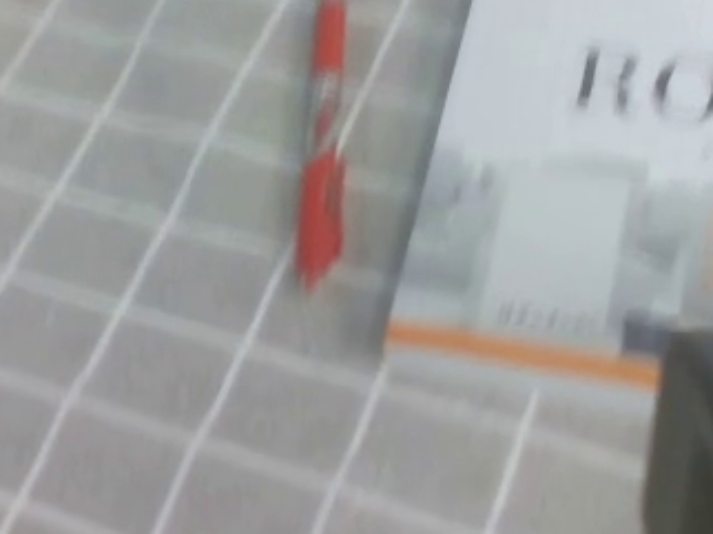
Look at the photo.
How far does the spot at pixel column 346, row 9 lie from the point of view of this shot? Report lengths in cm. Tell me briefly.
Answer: The spot at pixel column 346, row 9 sits 52.5 cm from the camera.
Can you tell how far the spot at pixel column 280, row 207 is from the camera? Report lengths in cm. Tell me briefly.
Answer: The distance between the lens and the spot at pixel column 280, row 207 is 47.8 cm.
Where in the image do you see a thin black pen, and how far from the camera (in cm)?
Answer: I can't find the thin black pen in this picture.
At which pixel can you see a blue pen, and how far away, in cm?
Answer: I can't see the blue pen here.
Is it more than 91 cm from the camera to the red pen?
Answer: No
